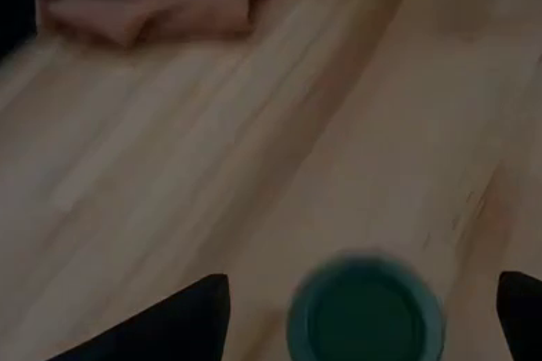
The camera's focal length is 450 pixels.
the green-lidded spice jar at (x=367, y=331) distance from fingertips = 2.3 centimeters
